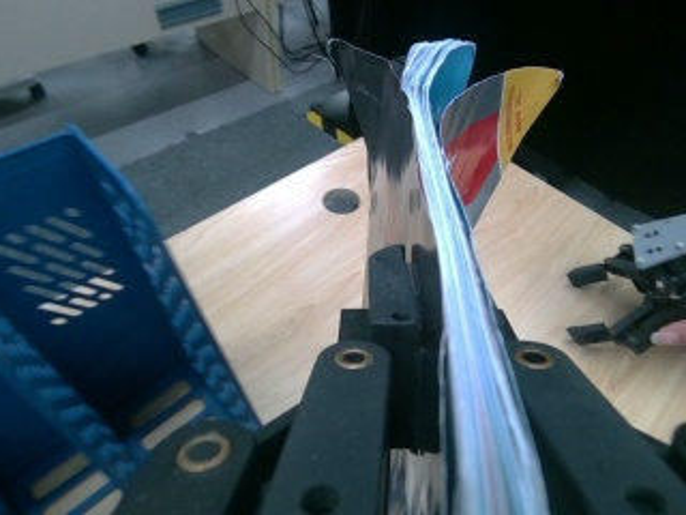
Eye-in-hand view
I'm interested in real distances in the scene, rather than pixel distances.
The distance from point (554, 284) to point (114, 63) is 205 centimeters.
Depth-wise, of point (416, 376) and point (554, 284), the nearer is point (416, 376).
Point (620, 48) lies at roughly 115 centimeters from the camera.
